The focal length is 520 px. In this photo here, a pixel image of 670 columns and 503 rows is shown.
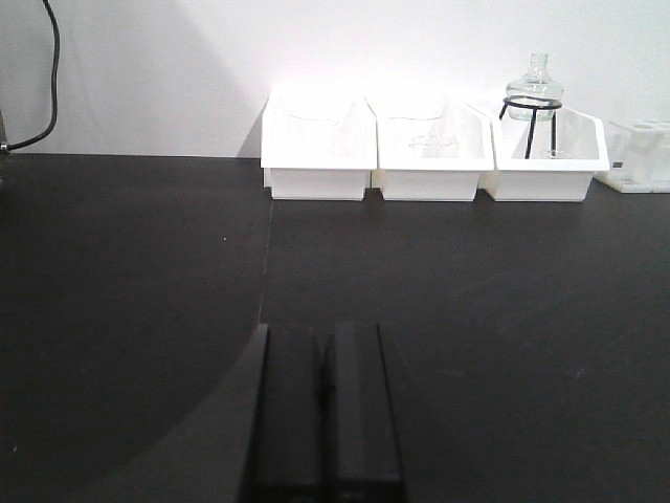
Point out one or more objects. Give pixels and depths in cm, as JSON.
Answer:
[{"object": "flask", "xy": [537, 79], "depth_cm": 72.5}]

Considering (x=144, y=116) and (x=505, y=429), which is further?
(x=144, y=116)

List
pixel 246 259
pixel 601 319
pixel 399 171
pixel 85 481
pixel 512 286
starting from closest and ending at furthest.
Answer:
1. pixel 85 481
2. pixel 601 319
3. pixel 512 286
4. pixel 246 259
5. pixel 399 171

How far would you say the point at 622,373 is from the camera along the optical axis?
1.292 ft

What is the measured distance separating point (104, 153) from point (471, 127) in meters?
0.597

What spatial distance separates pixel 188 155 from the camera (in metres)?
0.889

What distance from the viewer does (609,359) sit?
0.409m

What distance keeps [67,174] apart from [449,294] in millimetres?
597

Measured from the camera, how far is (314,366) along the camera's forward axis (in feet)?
0.320

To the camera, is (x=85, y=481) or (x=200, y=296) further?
(x=200, y=296)

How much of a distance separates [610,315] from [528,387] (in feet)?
0.484

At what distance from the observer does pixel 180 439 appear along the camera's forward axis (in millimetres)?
76

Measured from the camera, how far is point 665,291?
1.672 ft

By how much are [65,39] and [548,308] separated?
30.44 inches

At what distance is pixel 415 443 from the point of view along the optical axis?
0.077 meters

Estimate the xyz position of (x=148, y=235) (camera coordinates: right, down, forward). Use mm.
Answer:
(-199, 7, 595)

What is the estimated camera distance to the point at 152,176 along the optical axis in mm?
782

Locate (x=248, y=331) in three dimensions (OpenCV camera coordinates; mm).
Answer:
(-60, 84, 427)
